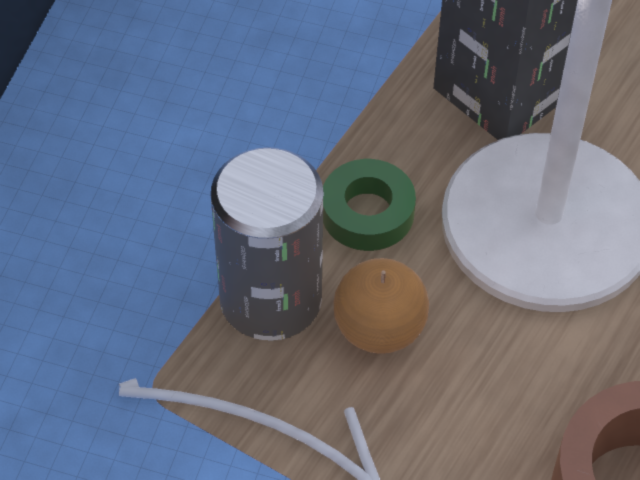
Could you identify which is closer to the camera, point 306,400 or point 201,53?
point 306,400

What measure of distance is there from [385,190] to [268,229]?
17.3cm

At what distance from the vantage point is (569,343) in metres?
0.991

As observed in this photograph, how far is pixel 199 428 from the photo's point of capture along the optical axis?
3.134 ft

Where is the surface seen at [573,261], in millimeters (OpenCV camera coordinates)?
(165, 14, 1010)

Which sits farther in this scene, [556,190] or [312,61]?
[312,61]

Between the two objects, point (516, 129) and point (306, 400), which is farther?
point (516, 129)

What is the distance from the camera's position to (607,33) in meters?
1.144

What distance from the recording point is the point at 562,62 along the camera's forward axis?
1060 mm

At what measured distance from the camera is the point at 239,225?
2.934ft

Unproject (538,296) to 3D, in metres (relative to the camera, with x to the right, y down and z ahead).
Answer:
(0.140, 0.036, 0.995)

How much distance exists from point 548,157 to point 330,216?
0.488ft

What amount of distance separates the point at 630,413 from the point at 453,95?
0.288 metres

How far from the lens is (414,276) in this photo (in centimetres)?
96.3

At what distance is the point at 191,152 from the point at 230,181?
0.174 m

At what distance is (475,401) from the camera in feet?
3.170

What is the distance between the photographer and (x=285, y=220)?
895 millimetres
